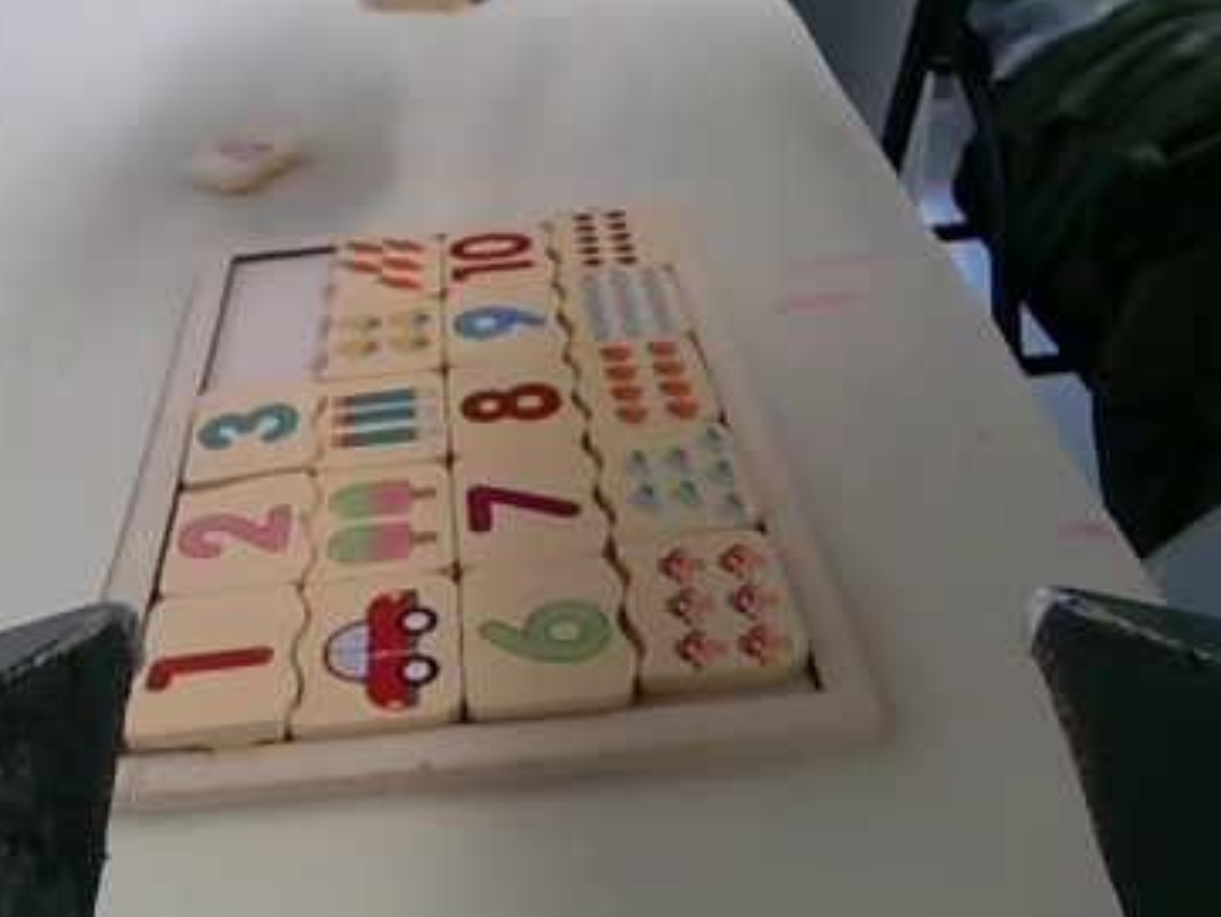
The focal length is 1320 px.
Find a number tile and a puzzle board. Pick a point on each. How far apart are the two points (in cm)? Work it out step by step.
Number tile: pixel (241, 536), depth ~ 25.7 cm
Puzzle board: pixel (468, 522), depth ~ 25.4 cm
Offset across the image ~ 4.4 cm
Depth offset = 25.7 - 25.4 = 0.3 cm
Straight-line distance = sqrt(offset across the image**2 + depth offset**2) = sqrt(4.4**2 + 0.3**2) = 4.4 cm
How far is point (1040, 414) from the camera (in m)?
0.278
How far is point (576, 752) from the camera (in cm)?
20.8
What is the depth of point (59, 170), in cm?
43.9
